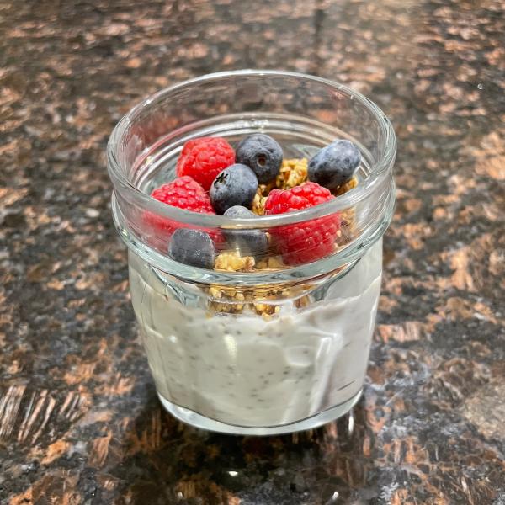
[request] In this picture, how far from the camera is the jar rim?
1: 26.8 cm
2: 18.8 cm
[reply] 1
[request] Depth reading at the layered parfait?
1: 80.6 cm
2: 47.9 cm
3: 135.8 cm
4: 28.4 cm
[reply] 4
[request] The white yogurt layer is how far from the camera?
1: 46.8 cm
2: 29.0 cm
[reply] 2
[request] For this image, determine the depth of the clear glass jar located at 272,302.
1: 28.3 cm
2: 52.8 cm
3: 15.1 cm
4: 98.8 cm
[reply] 1
